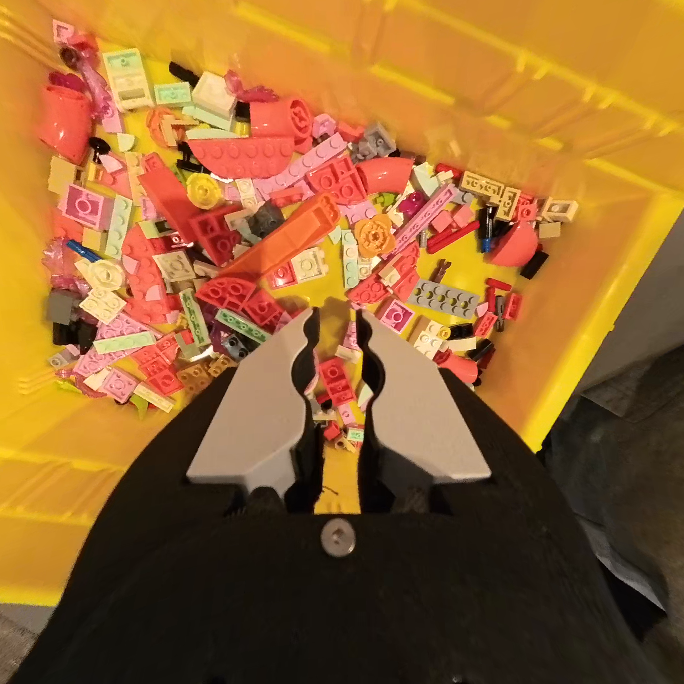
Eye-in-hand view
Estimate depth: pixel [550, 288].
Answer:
About 162 mm.
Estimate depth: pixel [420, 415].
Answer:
About 79 mm.
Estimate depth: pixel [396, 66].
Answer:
About 96 mm.
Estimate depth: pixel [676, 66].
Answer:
About 72 mm.
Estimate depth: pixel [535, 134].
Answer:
About 109 mm.
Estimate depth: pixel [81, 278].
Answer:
About 155 mm.
